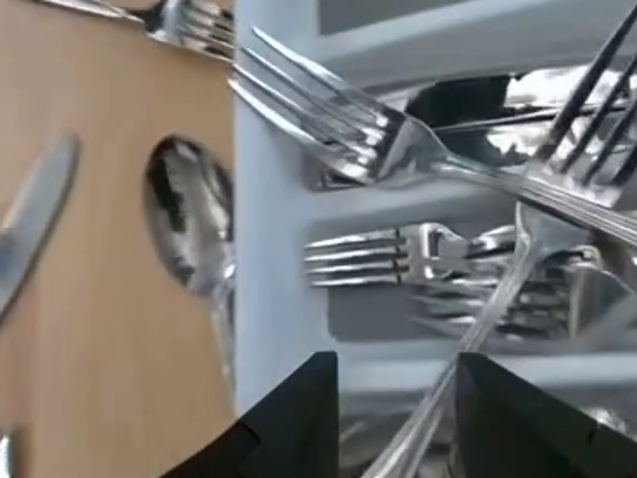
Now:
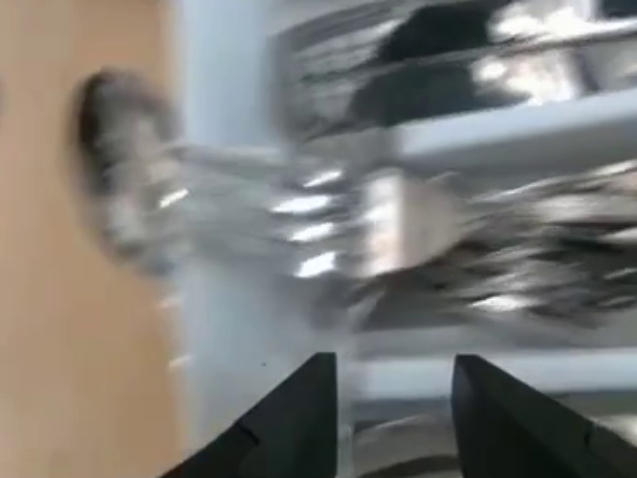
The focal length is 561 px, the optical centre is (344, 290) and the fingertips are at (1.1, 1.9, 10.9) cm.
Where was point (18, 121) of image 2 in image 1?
[98, 173]
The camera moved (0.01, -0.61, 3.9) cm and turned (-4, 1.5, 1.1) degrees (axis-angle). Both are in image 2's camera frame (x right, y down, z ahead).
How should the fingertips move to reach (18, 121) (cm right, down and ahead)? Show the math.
In image 1: (98, 173)
Lens distortion: small
Corrected for the turn = (98, 173) rotated by (4, -1.5, -1.1) degrees = (73, 135)
Parallax in x = 73 − 18 = 55 px
Pixels from centre = 73 − 344 = -271 px
Depth = (focal length × move right − pixels from centre × move ahead) ÷ parallax = (561 × 0.01 − (-271) × 3.9) ÷ 55 = (5.61 − (-1056.9)) ÷ 55 = 1062.51 ÷ 55 = 19.3 cm
Right of the camera ≈ -11.4 cm
Down from the camera ≈ -5.8 cm
From the fingertips = (right, down, depth) − fingertips = (-11.4, -5.8, 19.3) − (1.1, 1.9, 10.9) = (-12.5, -7.7, 8.4) cm
If I closed now, would that point be between the fingertips? no
